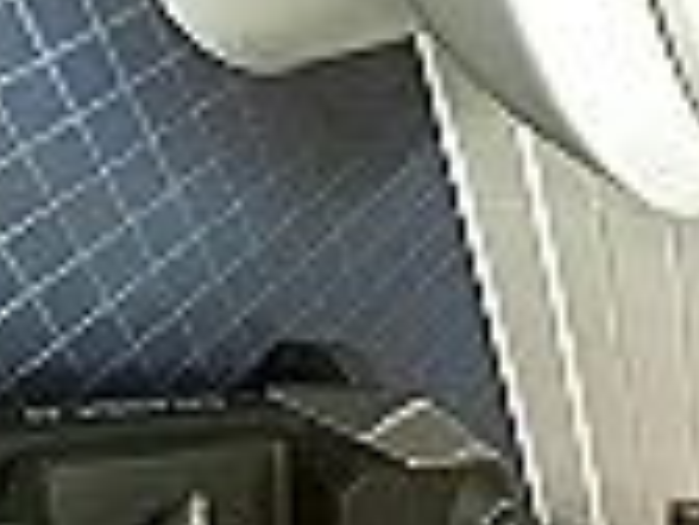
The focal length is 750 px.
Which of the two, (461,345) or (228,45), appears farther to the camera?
(461,345)

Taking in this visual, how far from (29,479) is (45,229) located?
0.260 metres

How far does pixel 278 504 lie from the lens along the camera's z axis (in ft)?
1.629

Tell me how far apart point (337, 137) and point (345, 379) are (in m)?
0.265

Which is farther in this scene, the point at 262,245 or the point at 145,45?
the point at 262,245

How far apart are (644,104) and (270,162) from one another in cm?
44.6

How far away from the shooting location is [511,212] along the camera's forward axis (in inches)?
36.98

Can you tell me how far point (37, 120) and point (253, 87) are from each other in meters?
0.220

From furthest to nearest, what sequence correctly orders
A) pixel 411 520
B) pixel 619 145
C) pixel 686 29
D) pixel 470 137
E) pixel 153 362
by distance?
pixel 470 137 > pixel 153 362 > pixel 411 520 > pixel 619 145 > pixel 686 29

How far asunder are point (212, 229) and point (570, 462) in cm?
70.4

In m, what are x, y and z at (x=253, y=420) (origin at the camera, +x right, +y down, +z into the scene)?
(-0.068, 0.111, 0.525)

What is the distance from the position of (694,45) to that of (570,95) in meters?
0.057

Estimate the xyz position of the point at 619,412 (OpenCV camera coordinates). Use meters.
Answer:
(0.350, 0.195, 1.009)

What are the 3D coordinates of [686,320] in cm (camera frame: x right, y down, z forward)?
(37.1, 6.4, 86.0)

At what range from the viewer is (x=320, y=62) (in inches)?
30.33

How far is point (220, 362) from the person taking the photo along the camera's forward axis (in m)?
0.734

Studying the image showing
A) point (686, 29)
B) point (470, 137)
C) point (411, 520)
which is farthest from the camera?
point (470, 137)

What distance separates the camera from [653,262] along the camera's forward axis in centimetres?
84.3

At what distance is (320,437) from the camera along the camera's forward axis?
0.540 m

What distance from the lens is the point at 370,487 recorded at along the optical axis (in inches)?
20.11

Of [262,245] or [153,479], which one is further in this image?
[262,245]

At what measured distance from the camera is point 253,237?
740mm

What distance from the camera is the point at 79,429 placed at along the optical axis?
0.434 meters
